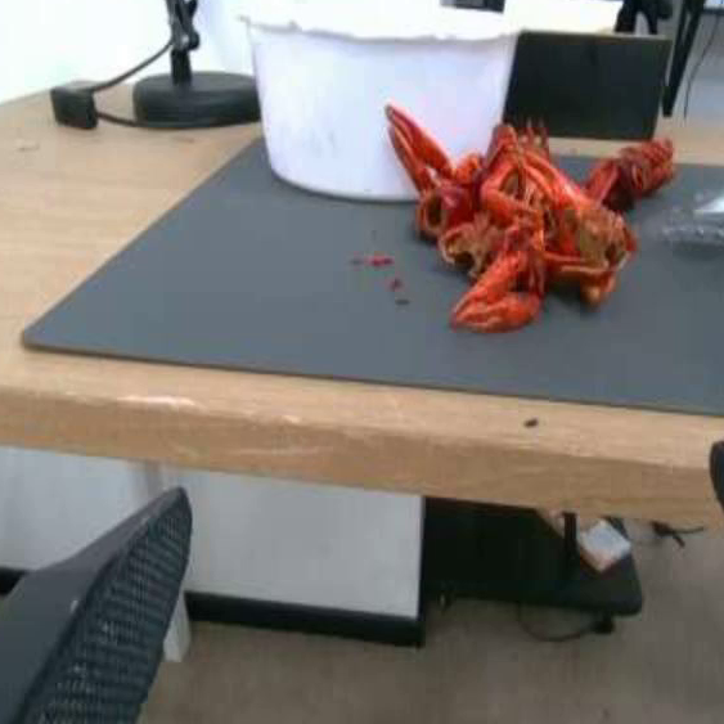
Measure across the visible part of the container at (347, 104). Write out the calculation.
Real size ~ 17.8 cm
Opposite edges: (261, 105), (503, 103)
Size in the image = sqrt((503 - 261)**2 + (105 - 103)**2) = 242 px
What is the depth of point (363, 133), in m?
0.43
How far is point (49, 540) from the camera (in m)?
1.19
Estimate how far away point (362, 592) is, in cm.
116.2
